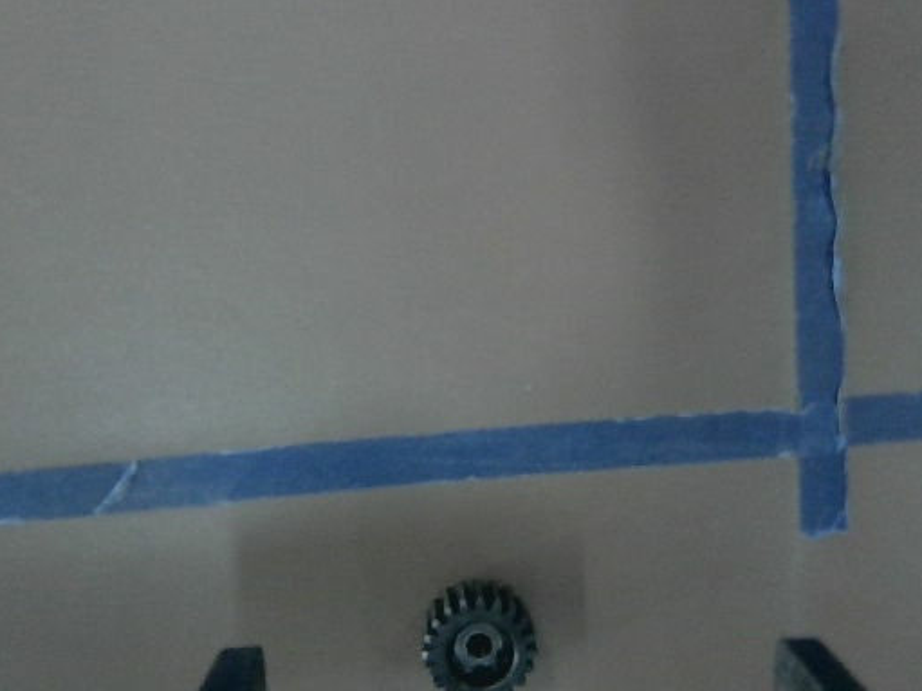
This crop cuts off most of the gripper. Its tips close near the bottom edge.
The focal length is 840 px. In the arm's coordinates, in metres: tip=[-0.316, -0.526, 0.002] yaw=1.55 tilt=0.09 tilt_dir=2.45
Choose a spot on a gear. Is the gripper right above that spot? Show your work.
Gear: pixel (482, 637)
Where the gripper would land: (511, 656)
Gap right in the image ≈ -0.006 m
Gap up in the image ≈ 0.004 m
Image right, in the arm's axes = (cos(yaw), sin(yaw)) = (cos(1.55), sin(1.55)) = (0.021, 1.000)
Image up, in the arm's axes = (-sin(yaw), cos(yaw)) = (-1.000, 0.021)
Move = gap right × image right + gap up × image up = -0.006 × (0.021, 1.000) + 0.004 × (-1.000, 0.021) = (-0.004, -0.006) m
Target = tip + move = (-0.316, -0.526) + (-0.004, -0.006) = (-0.320, -0.532) m
Distance to move = √((-0.004)² + (-0.006)²) = 0.007 m
Lined up (within 0.02 m)? 0.007 < 0.02, so yes
